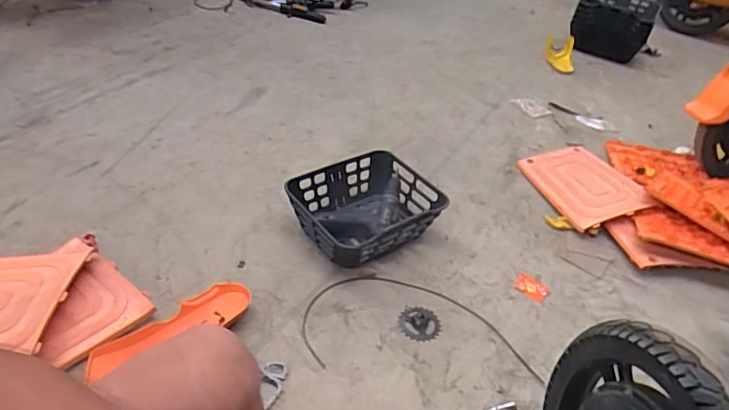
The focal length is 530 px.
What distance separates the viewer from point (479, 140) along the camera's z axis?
1658mm

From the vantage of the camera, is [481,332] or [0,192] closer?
[481,332]

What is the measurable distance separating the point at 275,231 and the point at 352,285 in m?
0.235

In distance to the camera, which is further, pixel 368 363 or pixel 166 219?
pixel 166 219

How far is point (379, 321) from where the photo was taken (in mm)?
1082

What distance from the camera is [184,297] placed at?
1.052 meters

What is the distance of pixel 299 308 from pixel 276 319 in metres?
0.054

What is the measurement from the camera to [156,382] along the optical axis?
1.376 ft

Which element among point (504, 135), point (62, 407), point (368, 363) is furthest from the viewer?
point (504, 135)

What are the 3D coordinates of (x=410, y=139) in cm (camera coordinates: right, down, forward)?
(14.2, -20.2, 162.3)

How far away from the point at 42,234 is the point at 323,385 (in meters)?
0.708

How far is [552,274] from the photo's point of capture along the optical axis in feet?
4.070

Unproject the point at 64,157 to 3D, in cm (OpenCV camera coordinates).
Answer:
(-79.9, -12.7, 139.9)

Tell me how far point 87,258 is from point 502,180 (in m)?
1.068

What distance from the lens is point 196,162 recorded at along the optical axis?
4.632 ft

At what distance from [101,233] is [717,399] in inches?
45.56

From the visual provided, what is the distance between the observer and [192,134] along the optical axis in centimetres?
151.0

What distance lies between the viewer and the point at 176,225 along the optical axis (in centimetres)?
122.1

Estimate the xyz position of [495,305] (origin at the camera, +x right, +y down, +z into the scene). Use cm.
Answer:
(28.5, 21.9, 114.7)

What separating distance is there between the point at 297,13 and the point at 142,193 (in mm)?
1383

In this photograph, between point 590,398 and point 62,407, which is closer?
point 62,407

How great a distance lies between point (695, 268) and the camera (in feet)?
4.170

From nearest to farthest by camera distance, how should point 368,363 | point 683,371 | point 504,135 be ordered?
1. point 683,371
2. point 368,363
3. point 504,135
